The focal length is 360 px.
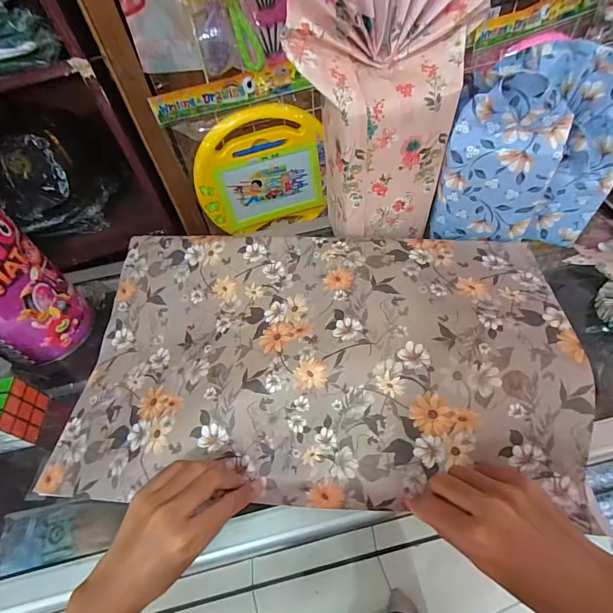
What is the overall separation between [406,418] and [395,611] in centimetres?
104.2

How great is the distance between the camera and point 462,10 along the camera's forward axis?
12.62 inches

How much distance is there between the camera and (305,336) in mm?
358

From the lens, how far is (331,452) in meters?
0.33

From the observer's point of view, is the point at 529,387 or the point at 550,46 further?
the point at 550,46

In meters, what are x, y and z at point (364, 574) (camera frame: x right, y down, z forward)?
(0.174, 0.795, 1.081)

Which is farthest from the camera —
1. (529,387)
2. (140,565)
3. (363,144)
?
(363,144)

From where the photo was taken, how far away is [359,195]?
0.40m

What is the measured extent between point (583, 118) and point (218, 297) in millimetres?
437

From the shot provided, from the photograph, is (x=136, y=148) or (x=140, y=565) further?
(x=136, y=148)

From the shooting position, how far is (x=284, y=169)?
0.71 m

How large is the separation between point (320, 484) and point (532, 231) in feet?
1.31

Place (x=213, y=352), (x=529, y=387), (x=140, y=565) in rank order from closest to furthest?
(x=140, y=565), (x=529, y=387), (x=213, y=352)

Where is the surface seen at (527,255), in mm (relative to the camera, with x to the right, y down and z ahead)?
(248, -57, 408)

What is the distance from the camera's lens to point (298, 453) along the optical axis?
329mm

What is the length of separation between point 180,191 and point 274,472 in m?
0.59

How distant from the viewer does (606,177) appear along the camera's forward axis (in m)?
0.39

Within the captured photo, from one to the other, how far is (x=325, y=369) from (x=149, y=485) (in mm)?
169

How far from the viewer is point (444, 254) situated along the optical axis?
40.9cm

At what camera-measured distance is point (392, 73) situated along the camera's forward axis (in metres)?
0.35

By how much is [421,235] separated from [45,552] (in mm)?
610

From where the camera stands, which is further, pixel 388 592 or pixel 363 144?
pixel 388 592

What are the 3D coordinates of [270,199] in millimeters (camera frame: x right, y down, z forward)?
(-74, -223, 757)
